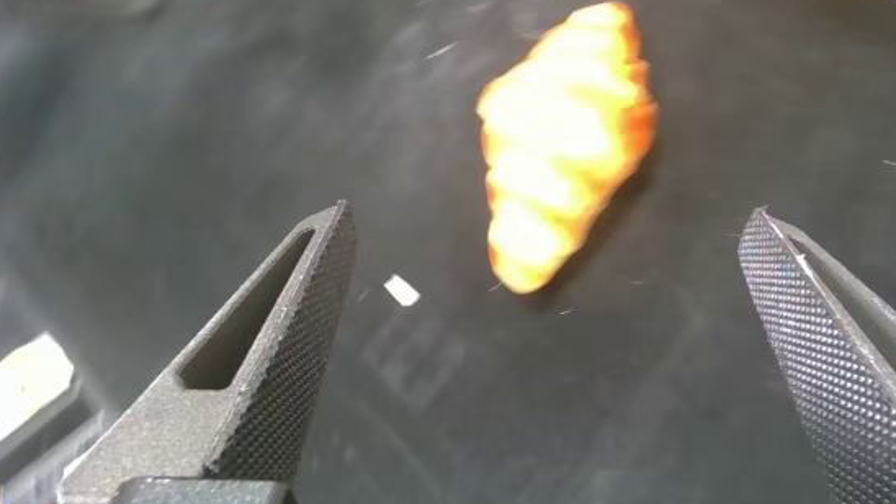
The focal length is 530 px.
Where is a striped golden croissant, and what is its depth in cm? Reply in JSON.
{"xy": [568, 108], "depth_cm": 24.8}
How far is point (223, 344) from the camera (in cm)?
9.1
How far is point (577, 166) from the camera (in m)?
0.251
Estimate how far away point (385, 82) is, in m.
0.339
